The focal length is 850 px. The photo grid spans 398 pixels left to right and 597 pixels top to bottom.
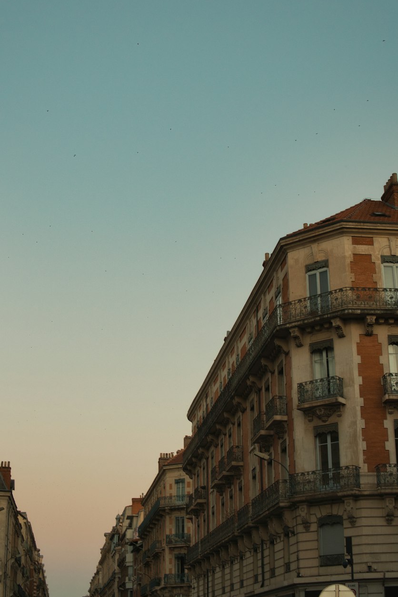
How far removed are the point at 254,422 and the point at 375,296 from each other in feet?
31.9

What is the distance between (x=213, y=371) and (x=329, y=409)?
21.3 metres

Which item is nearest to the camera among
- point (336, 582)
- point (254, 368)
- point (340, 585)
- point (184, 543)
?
point (340, 585)

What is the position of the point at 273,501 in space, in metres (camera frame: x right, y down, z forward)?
(3.00, 8.23, 34.63)

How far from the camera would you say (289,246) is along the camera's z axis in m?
35.8

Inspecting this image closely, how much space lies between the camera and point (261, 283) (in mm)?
40458

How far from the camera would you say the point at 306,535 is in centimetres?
3244

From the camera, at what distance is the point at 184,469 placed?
209ft

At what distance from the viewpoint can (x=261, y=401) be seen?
132ft

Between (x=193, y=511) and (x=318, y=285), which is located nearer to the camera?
(x=318, y=285)

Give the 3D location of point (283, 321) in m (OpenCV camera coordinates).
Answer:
(3.51, 0.95, 35.10)

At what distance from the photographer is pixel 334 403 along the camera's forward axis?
1282 inches

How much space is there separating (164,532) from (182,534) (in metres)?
2.90

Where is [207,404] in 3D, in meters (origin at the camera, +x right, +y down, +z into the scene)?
(0.56, 7.11, 57.12)

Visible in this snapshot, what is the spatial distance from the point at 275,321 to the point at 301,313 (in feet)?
5.07

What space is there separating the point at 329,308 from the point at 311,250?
9.45 feet

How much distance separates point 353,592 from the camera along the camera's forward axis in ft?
52.4

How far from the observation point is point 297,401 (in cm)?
3403

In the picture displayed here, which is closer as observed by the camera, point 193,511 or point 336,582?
point 336,582

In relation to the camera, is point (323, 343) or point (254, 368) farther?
point (254, 368)

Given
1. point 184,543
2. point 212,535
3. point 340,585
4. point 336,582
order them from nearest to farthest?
point 340,585, point 336,582, point 212,535, point 184,543

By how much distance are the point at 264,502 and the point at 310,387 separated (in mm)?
6128

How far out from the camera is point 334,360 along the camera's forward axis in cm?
3356
